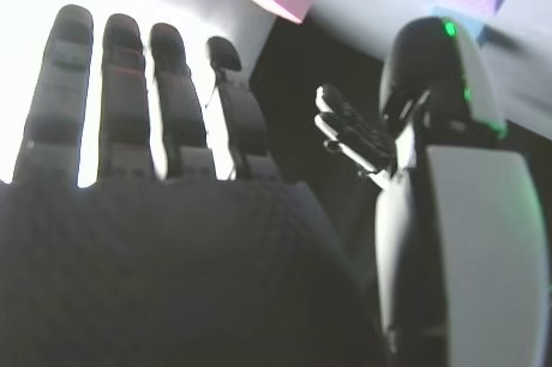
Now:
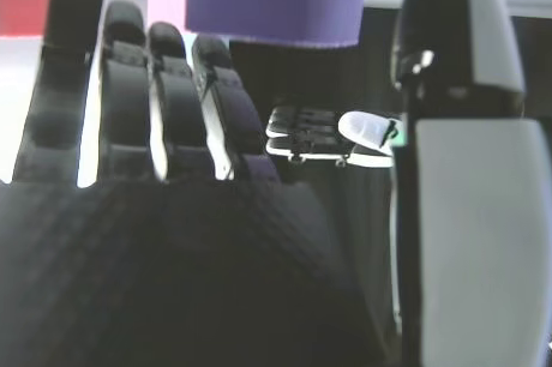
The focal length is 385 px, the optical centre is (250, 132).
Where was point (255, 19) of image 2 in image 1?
out of view
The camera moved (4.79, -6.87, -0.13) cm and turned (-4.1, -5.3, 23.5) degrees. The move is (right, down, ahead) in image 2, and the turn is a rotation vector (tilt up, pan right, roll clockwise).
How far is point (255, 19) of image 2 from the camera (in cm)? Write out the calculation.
Same point in image 1: out of view, so can't triangulate
Estimated depth ≈ 12.2 cm
